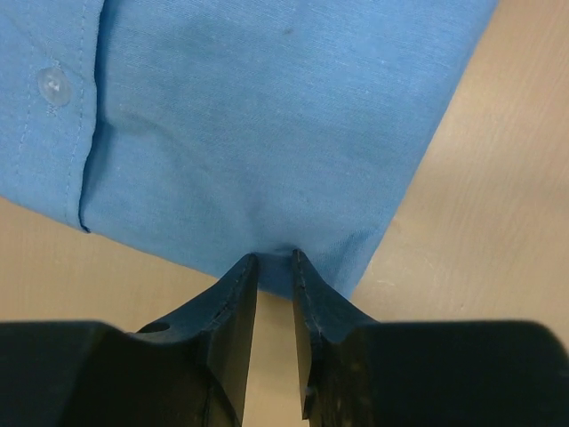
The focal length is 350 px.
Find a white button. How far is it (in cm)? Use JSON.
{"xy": [54, 84], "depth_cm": 13.1}
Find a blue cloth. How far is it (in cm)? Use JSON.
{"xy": [226, 129], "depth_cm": 13.1}
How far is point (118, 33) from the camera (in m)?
0.12
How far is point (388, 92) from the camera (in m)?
0.12
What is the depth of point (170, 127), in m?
0.13
